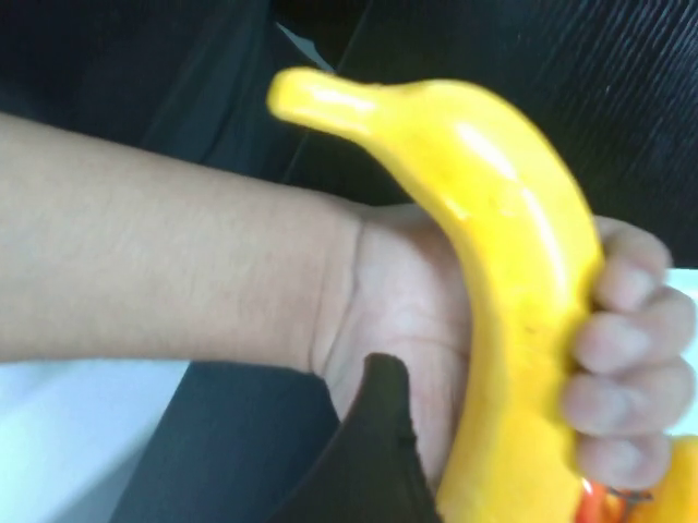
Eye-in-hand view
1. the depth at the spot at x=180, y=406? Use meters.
0.501 m
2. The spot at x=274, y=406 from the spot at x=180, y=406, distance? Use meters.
0.086 m
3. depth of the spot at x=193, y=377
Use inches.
19.5 in
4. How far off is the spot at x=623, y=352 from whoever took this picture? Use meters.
0.174 m
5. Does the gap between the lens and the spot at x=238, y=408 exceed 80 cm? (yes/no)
No
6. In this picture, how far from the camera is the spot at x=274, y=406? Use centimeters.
46.0 cm
